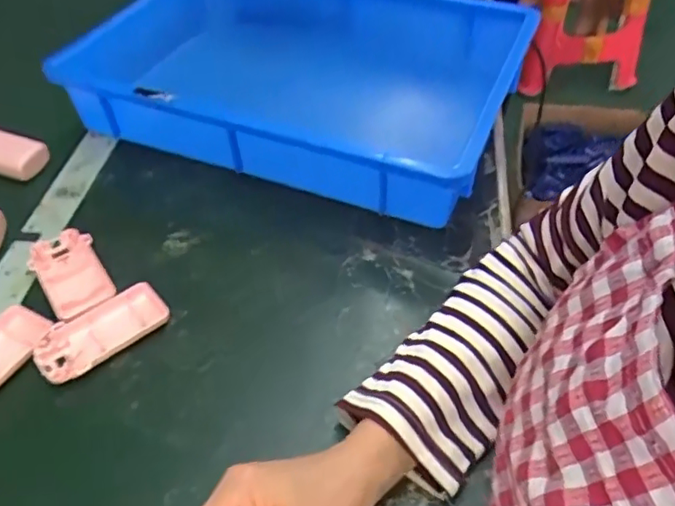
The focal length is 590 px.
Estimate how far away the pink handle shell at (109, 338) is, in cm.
45.9
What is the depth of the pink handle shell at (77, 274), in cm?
50.6
